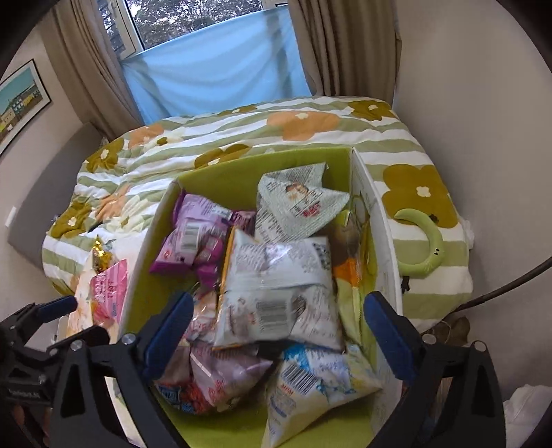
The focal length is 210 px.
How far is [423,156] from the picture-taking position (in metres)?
0.587

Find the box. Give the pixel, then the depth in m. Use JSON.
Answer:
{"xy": [220, 176], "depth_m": 0.273}

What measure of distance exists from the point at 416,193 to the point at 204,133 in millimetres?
949

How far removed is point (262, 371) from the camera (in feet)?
0.462

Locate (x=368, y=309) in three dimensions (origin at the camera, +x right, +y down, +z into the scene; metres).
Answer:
(0.050, 0.041, 0.103)

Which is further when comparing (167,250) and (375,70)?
(375,70)

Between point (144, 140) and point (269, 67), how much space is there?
0.915m

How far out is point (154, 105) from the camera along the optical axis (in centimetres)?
118.7

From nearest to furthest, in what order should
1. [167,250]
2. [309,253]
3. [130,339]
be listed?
[130,339], [309,253], [167,250]

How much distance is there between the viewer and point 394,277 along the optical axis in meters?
0.137

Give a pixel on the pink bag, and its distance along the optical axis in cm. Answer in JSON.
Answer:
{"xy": [109, 286], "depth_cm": 28.1}

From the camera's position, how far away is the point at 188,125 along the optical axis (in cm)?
100.6

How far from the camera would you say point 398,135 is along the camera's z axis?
0.664 meters

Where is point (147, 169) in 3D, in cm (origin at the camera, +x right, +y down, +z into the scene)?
(-64.5, -32.6, 87.6)

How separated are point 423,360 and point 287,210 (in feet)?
0.547

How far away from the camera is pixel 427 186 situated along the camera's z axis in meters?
0.528

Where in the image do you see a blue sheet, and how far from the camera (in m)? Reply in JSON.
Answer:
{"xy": [214, 72], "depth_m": 1.054}

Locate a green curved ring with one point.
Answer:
(436, 241)

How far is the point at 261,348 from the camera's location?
0.155 m

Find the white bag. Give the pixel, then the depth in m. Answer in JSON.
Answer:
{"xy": [279, 292], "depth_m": 0.146}

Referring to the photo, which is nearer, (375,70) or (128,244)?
(128,244)

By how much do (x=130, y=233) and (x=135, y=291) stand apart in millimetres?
674

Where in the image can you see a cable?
(510, 286)
